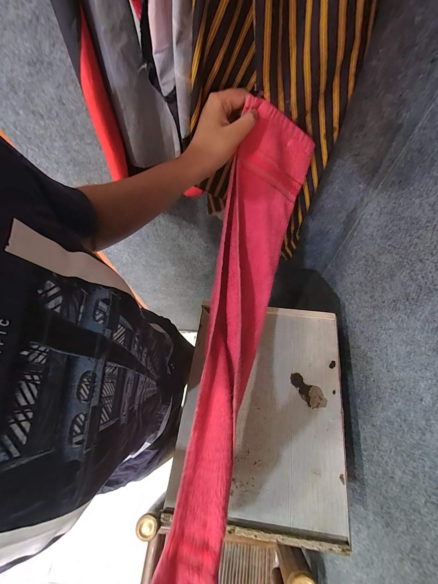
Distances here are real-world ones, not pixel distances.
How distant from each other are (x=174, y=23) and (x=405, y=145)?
0.35 m

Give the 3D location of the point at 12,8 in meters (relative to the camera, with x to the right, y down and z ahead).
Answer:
(-0.263, -0.357, 0.351)

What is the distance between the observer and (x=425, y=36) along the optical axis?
311 millimetres

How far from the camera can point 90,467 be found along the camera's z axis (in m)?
0.18

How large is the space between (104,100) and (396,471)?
67.9cm

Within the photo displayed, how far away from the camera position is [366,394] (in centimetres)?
39.2

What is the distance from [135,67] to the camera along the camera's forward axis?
1.156 ft

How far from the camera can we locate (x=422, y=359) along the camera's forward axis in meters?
0.28

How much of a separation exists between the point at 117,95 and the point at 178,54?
137 mm

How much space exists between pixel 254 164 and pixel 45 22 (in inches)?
13.09

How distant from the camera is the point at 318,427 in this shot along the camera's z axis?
1.259 feet

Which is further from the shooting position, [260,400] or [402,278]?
[260,400]

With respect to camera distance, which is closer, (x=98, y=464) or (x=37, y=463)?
(x=37, y=463)

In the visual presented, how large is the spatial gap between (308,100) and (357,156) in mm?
210

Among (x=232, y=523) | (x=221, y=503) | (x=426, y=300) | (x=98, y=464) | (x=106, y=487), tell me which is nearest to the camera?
(x=98, y=464)

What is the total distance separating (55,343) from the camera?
7.20 inches

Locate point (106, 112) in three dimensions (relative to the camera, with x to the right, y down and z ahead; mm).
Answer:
(-164, -257, 377)

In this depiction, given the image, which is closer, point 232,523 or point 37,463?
point 37,463

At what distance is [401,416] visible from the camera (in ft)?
0.99

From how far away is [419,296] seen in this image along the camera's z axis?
297mm

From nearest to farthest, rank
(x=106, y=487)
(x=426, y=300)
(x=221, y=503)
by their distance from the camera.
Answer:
(x=221, y=503)
(x=426, y=300)
(x=106, y=487)

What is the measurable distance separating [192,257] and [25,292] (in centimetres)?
61.8

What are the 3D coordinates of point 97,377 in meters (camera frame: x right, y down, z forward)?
(-0.108, 0.079, 0.205)
